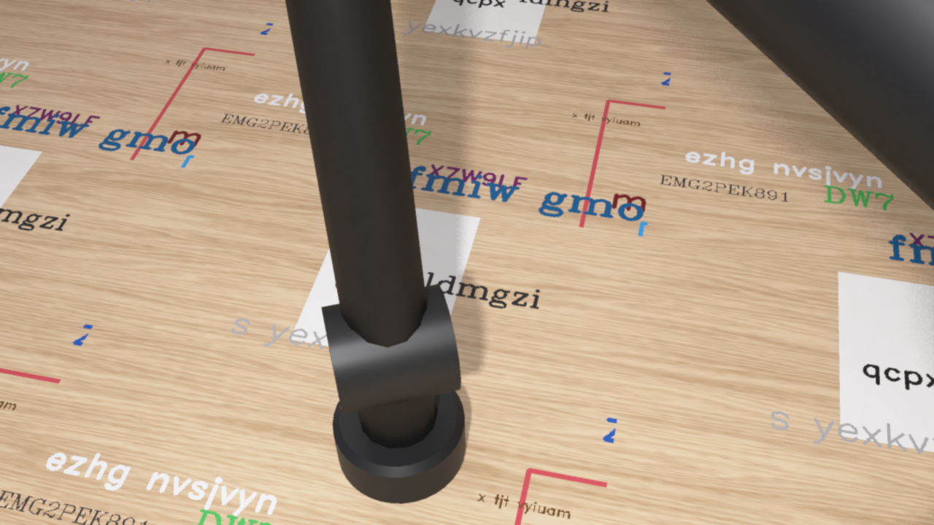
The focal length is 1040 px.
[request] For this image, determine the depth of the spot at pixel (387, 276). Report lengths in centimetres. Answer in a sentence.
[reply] The estimated depth of the spot at pixel (387, 276) from the camera is 46.4 centimeters.
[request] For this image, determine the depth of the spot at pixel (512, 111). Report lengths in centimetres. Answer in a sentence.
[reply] The estimated depth of the spot at pixel (512, 111) from the camera is 77.7 centimeters.
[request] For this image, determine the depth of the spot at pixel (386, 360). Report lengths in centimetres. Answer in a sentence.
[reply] The estimated depth of the spot at pixel (386, 360) from the camera is 48.5 centimeters.
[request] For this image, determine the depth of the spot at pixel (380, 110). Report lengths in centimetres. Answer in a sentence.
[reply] The estimated depth of the spot at pixel (380, 110) from the camera is 42.2 centimeters.
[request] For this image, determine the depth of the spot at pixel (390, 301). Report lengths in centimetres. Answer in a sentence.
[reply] The estimated depth of the spot at pixel (390, 301) from the camera is 47.1 centimeters.
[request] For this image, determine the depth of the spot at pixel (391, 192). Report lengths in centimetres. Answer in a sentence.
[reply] The estimated depth of the spot at pixel (391, 192) from the camera is 44.3 centimeters.
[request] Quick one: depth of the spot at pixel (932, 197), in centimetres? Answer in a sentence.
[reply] Measured from the camera, the spot at pixel (932, 197) is 18.4 centimeters away.
